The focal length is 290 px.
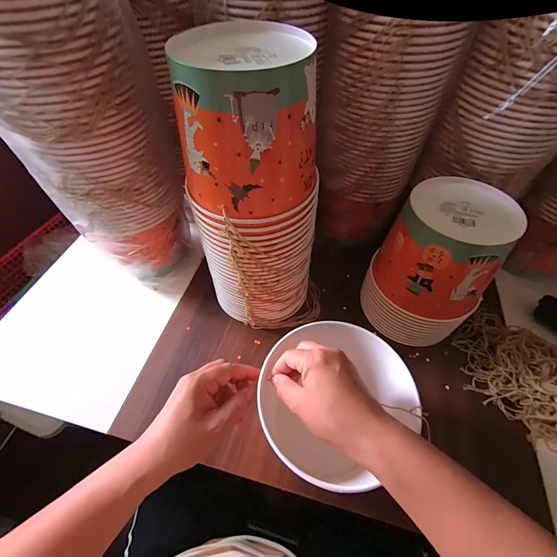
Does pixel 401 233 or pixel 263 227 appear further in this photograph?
pixel 401 233

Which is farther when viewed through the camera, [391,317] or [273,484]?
[391,317]

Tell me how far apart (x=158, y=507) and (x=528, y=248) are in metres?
0.779

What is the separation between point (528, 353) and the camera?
0.424 meters

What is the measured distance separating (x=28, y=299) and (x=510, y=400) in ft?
2.678

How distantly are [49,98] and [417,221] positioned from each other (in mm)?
422

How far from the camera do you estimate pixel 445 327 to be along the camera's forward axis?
0.454m

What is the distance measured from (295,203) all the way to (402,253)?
163 mm

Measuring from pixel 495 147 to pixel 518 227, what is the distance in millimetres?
120

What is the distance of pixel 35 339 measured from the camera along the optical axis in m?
0.568

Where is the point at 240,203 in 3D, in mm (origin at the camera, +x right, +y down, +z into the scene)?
(-39, -78, 300)

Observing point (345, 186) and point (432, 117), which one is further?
point (345, 186)

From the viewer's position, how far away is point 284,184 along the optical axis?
11.68 inches

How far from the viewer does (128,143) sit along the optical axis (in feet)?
1.201

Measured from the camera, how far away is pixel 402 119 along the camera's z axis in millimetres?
390

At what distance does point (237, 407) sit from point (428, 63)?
44.6cm

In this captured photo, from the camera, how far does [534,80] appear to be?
31.1cm

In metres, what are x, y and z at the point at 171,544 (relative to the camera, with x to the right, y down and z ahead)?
(-0.171, 0.427, 0.465)

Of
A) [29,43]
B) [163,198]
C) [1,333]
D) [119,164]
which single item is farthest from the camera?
[1,333]

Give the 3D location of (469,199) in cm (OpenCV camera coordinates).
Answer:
(24.6, -10.1, 37.3)

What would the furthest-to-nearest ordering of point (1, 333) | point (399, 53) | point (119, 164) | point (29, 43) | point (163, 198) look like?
point (1, 333) → point (163, 198) → point (119, 164) → point (399, 53) → point (29, 43)

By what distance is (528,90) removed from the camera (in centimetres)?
31.8

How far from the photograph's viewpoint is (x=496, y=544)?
0.180 metres
